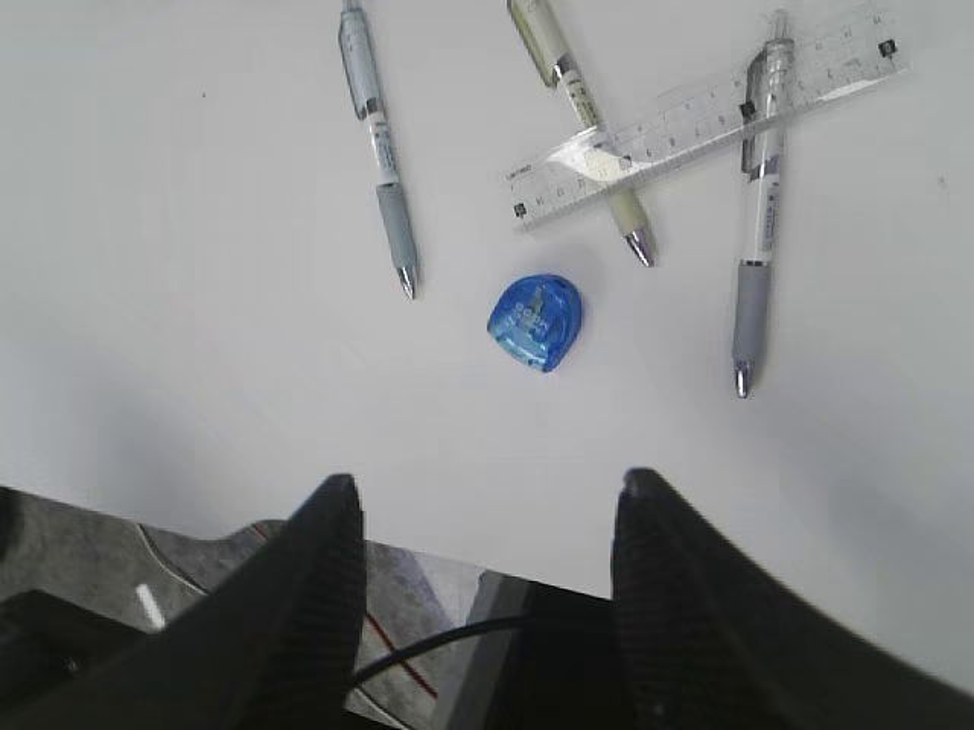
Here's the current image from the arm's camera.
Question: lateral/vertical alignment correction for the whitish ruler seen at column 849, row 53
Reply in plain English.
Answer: The alignment correction needed for the whitish ruler in the gripper frame is 138 mm to the right and 53 mm up.

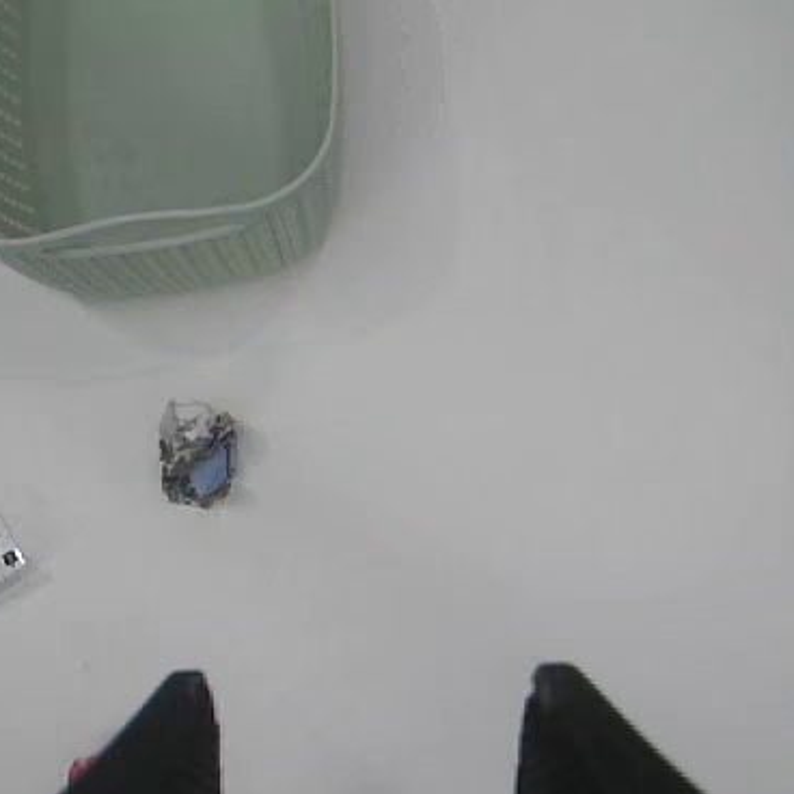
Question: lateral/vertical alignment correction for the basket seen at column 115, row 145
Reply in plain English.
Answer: The alignment correction needed for the basket in the gripper frame is 100 mm to the left and 12 mm up.

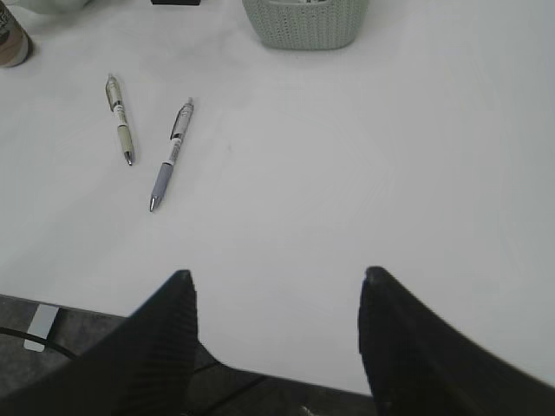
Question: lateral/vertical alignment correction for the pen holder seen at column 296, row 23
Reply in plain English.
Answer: The alignment correction needed for the pen holder in the gripper frame is 32 mm to the right and 47 mm up.

